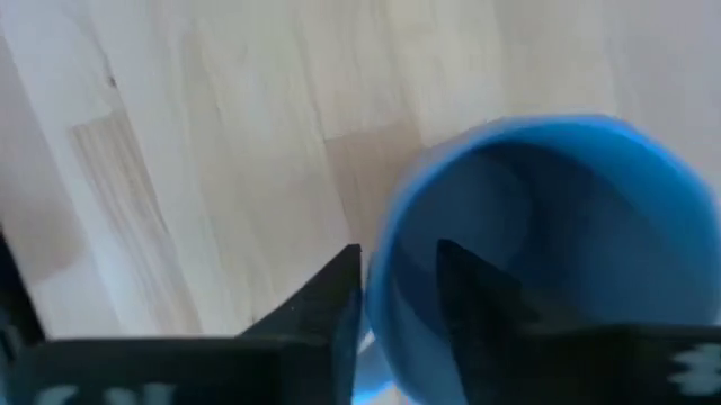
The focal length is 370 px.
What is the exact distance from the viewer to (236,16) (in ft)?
0.570

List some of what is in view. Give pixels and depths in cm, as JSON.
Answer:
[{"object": "mug", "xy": [541, 248], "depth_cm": 16.1}]

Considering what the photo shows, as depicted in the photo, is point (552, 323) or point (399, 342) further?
point (399, 342)

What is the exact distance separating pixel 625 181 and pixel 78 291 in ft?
0.849

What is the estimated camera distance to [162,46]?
17.7cm

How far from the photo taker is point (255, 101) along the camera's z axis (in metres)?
0.180

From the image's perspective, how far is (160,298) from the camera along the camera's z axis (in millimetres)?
199

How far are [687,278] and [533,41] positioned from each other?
12.1 cm

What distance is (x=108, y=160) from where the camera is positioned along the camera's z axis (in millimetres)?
188

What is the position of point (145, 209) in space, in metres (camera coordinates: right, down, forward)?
(-0.112, 0.004, 0.191)

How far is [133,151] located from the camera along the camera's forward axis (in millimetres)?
186

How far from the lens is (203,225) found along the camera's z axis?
0.627 ft

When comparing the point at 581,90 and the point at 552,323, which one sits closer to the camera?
the point at 552,323

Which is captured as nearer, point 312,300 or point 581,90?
point 312,300

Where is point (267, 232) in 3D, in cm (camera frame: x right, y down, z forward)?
(-4.8, 1.5, 19.0)

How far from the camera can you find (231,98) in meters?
0.180

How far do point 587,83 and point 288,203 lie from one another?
0.156 m

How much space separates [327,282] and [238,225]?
123mm
